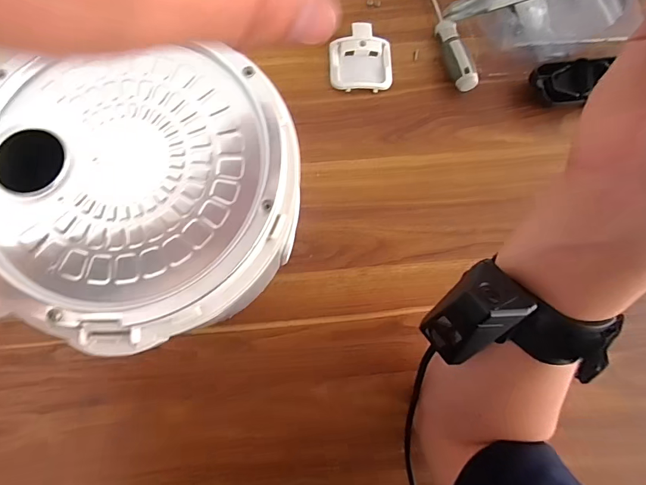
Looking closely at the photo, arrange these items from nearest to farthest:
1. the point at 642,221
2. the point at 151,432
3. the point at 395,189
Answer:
the point at 642,221
the point at 151,432
the point at 395,189

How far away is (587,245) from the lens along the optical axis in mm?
201

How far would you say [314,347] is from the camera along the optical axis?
39.1cm

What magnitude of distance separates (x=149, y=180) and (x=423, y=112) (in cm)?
34.6

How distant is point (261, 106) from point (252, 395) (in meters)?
0.275

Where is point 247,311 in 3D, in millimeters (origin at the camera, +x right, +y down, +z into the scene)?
(-77, 68, 386)

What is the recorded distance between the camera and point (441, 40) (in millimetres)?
462

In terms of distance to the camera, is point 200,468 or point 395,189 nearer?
point 200,468

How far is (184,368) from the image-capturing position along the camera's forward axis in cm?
36.8

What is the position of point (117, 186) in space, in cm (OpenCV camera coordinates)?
(-11.9, -3.2, 20.9)

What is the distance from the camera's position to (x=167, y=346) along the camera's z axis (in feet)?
1.212

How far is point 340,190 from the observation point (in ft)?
1.393

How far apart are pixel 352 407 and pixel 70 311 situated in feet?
0.922

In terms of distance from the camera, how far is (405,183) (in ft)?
1.404

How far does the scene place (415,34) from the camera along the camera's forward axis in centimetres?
47.3

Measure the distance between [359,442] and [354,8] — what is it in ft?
1.592

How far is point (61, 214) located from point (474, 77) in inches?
16.94

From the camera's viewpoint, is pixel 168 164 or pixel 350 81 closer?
pixel 168 164

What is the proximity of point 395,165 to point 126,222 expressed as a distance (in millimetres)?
305

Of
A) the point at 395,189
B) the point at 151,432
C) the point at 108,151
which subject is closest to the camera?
the point at 108,151

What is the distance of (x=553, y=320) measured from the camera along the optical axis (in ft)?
0.754

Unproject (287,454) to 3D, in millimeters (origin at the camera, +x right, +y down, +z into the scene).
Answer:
(-36, 196, 379)

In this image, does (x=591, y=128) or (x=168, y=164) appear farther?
(x=168, y=164)
